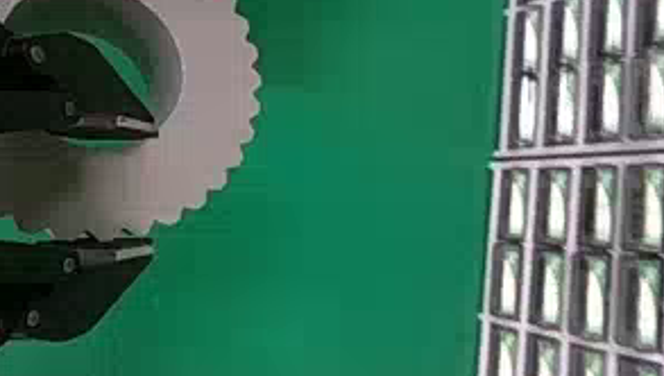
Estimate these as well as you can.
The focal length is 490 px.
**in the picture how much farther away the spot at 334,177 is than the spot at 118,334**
The spot at 334,177 sits 10.1 cm further back.

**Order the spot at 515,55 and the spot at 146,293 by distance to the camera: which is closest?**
The nearer one is the spot at 146,293.

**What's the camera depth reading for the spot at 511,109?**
51.4 cm, roughly.

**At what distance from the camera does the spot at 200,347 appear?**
Roughly 32.1 cm.

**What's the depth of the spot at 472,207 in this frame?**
About 50.1 cm.

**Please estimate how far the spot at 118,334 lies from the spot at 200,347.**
Approximately 5.3 cm.

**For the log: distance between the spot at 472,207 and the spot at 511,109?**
About 11.4 cm, straight-line.

